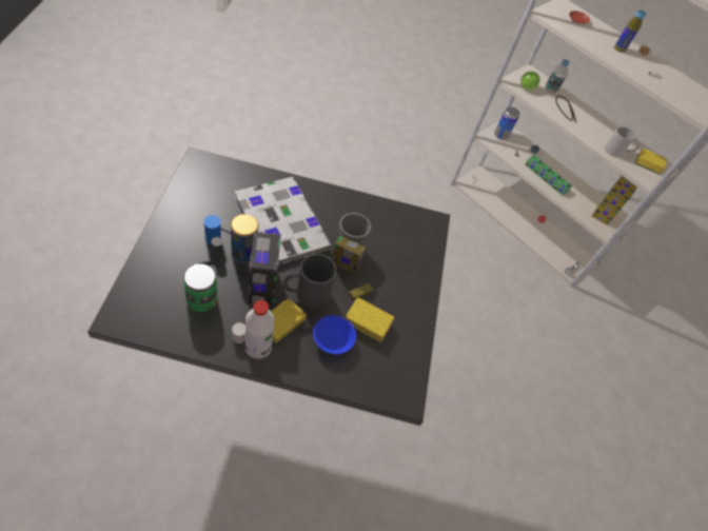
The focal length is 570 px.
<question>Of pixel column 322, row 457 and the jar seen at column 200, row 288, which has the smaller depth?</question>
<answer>Between pixel column 322, row 457 and the jar seen at column 200, row 288, the one that comes first in depth is the jar seen at column 200, row 288.</answer>
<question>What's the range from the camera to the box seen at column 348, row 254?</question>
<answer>The picture puts the box seen at column 348, row 254 at a depth of 142 cm.</answer>
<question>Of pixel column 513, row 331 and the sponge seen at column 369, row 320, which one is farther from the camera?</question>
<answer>Seen from the camera, of the sponge seen at column 369, row 320 and pixel column 513, row 331 the further one is pixel column 513, row 331.</answer>
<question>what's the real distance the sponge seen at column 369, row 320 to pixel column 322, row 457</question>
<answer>The actual distance between the sponge seen at column 369, row 320 and pixel column 322, row 457 is close to 87 cm.</answer>
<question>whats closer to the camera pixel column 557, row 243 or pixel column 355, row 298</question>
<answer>Of pixel column 557, row 243 and pixel column 355, row 298, the one in front from the camera's view is pixel column 355, row 298.</answer>
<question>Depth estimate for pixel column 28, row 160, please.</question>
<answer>The z-distance from the camera to pixel column 28, row 160 is 255 cm.</answer>
